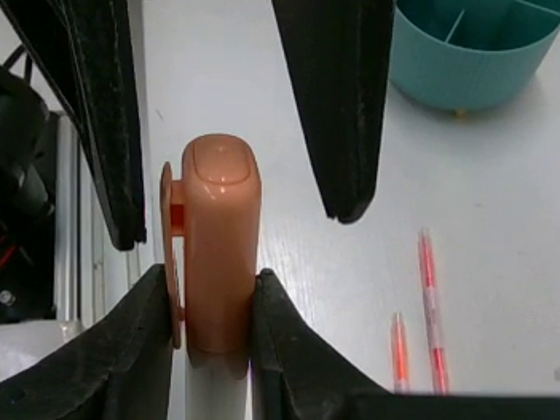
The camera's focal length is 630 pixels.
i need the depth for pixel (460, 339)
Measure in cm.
Estimated at 47.6 centimetres.
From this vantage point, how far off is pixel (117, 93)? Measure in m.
Somewhere near 0.101 metres.
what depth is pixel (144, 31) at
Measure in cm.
Around 62.7 centimetres.
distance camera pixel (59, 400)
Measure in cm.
The camera is 7.2 centimetres from pixel (59, 400).
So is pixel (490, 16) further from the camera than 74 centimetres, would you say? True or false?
False.
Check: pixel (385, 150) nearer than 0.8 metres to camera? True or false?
True.
